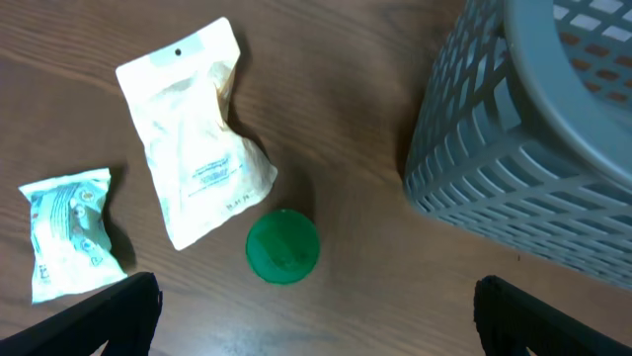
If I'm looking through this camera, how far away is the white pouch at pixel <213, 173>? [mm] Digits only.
334
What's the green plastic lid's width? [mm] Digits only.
63
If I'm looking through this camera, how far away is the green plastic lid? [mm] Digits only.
280
